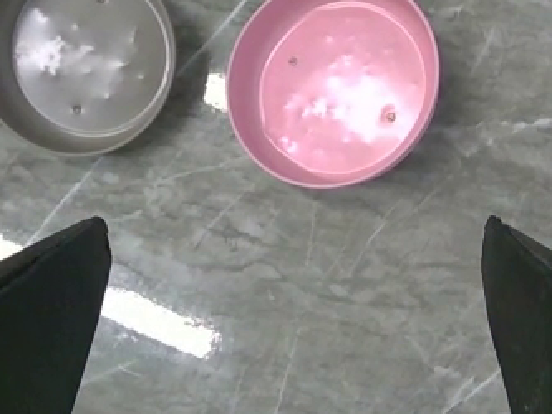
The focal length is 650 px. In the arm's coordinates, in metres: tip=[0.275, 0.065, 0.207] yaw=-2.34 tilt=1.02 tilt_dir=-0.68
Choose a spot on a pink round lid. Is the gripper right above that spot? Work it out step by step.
Pink round lid: at (332, 67)
Going straight down, the gripper lands at: (366, 243)
Offset right in the picture ≈ -0.017 m
Offset up in the picture ≈ 0.094 m
Picture right, in the arm's axes = (cos(yaw), sin(yaw)) = (cos(-2.34), sin(-2.34)) = (-0.696, -0.718)
Picture up, in the arm's axes = (-sin(yaw), cos(yaw)) = (0.718, -0.696)
Move = offset right * picture right + offset up * picture up = -0.017 * (-0.696, -0.718) + 0.094 * (0.718, -0.696) = (0.079, -0.053) m
New position = tip + move = (0.275, 0.065) + (0.079, -0.053) = (0.354, 0.012) m
Distance to move = sqrt(0.079^2 + (-0.053)^2) = 0.095 m
Lined up (within 0.02 m)? 0.095 >= 0.02, so no
